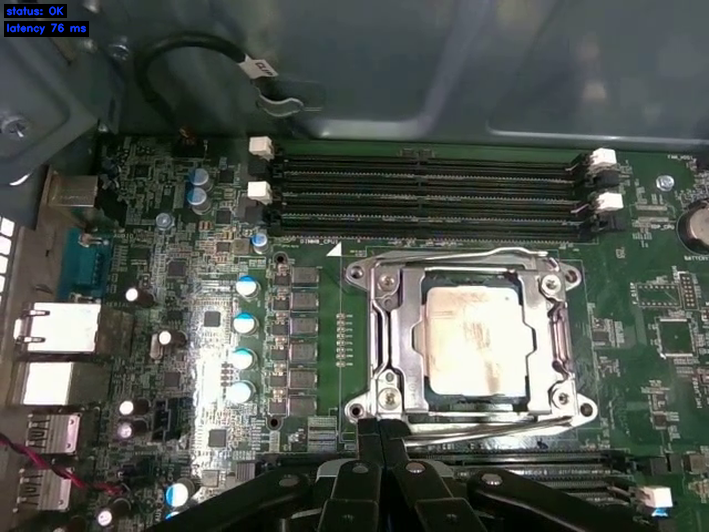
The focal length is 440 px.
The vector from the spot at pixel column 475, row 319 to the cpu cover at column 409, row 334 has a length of 1.1 in.
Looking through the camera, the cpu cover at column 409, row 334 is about 6.9 in away.
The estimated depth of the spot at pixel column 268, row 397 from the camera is 6.8 in.
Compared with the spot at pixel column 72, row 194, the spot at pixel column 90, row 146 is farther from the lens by 1.0 in.
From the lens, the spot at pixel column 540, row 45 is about 5.8 in away.
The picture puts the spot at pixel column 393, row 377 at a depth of 6.8 in.
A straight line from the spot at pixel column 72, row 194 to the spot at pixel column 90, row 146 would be 1.5 in long.
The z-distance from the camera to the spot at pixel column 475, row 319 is 7.0 in.
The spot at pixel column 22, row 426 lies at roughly 5.8 in from the camera.
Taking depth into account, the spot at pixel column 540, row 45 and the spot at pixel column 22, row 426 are 8.6 in apart.
